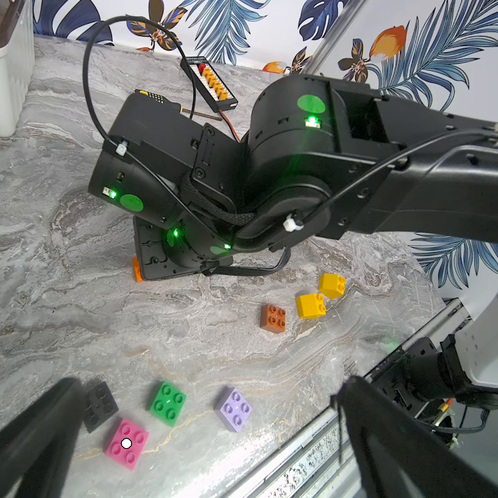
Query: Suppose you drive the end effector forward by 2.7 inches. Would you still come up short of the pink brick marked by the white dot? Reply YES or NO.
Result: YES
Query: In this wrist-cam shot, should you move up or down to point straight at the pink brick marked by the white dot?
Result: Down in the wrist-cam view.
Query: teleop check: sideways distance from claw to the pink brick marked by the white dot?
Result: Maybe 3.4 inches left.
